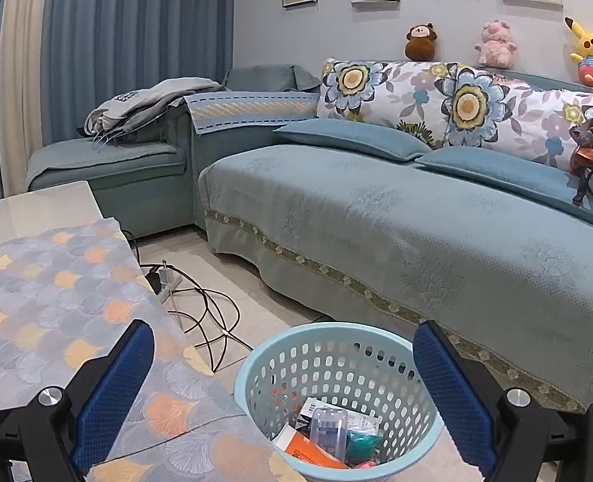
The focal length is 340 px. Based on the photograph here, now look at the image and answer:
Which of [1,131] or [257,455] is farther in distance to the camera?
[1,131]

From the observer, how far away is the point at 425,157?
1.030 metres

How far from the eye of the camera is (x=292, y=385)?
520mm

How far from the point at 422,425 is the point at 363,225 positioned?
0.496 m

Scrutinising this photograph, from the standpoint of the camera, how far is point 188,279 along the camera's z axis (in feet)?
4.048

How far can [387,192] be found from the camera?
845mm

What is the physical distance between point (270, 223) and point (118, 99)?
46.66 inches

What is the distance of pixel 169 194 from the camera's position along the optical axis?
1449 mm

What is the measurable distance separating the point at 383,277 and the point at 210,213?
0.811 m

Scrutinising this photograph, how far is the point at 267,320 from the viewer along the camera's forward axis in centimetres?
104.9

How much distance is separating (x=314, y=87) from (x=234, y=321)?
1495mm

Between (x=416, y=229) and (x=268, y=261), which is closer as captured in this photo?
(x=416, y=229)

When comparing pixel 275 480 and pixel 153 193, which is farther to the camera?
pixel 153 193

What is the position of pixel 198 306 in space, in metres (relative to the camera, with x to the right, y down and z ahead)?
(-0.322, 0.217, 1.087)

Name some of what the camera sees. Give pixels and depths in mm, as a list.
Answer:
- basket (265, 375): 464 mm

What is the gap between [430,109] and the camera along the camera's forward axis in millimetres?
1172

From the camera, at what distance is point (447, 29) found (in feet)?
4.118

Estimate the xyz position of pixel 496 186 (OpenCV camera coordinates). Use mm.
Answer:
(574, -153, 862)
